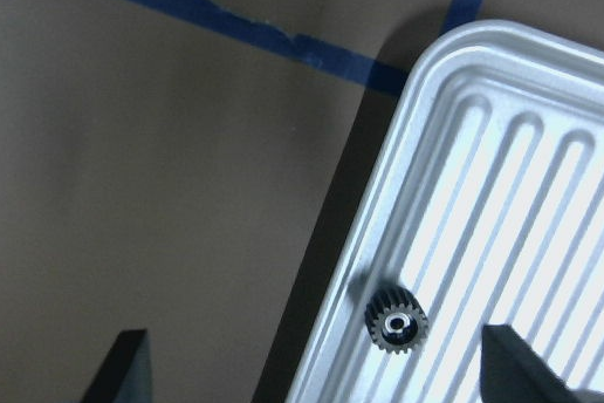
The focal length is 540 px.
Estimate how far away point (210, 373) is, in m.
0.22
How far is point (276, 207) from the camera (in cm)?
20.2
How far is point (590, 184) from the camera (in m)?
0.20
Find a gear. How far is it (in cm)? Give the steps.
Position in the image: (395, 316)
Edges: (376, 293), (412, 347)
Span in the image = sqrt((412 - 376)^2 + (347 - 293)^2) = 65 px
Physical span: about 2.3 cm
Depth = focal length * physical span / span in the image = 540 * 2.3 / 65 = 19.1 cm
